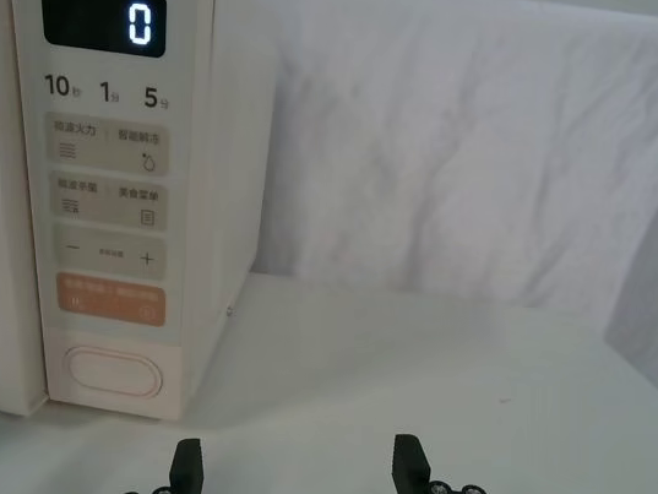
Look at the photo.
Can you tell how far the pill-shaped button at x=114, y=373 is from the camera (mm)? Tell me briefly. Somewhere near 270 mm.
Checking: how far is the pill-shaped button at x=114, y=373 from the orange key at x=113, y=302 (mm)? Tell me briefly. About 45 mm, straight-line.
